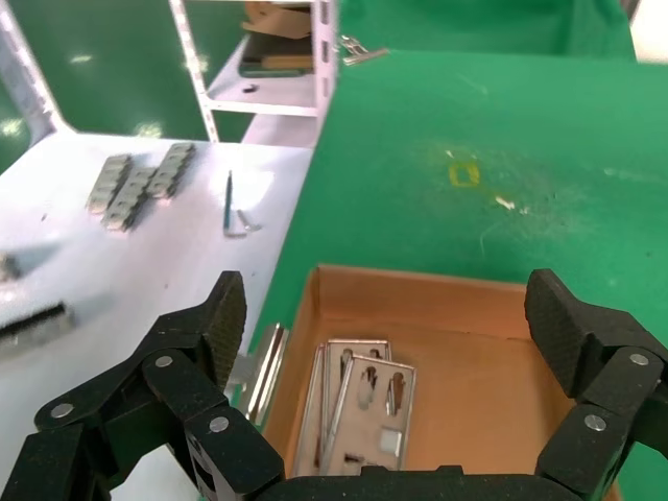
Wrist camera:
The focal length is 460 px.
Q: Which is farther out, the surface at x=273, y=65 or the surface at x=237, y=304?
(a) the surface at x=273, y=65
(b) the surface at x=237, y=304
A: (a)
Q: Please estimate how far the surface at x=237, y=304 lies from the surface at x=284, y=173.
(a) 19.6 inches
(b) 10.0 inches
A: (a)
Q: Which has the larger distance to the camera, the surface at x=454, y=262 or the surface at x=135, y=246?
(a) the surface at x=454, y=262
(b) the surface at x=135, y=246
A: (b)
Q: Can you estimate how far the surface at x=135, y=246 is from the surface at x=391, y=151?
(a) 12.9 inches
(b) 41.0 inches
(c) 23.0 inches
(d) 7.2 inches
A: (a)
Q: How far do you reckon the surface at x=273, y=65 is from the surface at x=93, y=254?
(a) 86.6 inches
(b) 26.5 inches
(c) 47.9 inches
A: (c)
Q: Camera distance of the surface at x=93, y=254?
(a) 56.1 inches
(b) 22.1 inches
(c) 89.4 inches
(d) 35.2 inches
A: (b)
